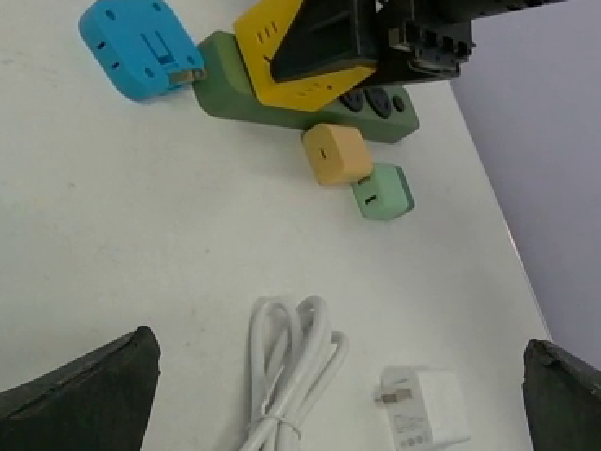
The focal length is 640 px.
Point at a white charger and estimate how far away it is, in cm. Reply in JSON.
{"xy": [422, 401], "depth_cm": 42.7}
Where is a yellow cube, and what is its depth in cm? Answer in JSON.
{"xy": [336, 148], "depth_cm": 46.5}
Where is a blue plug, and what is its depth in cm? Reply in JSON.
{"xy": [132, 35], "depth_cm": 35.4}
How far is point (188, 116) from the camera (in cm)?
39.0
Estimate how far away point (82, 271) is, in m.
0.295
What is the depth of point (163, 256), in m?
0.336
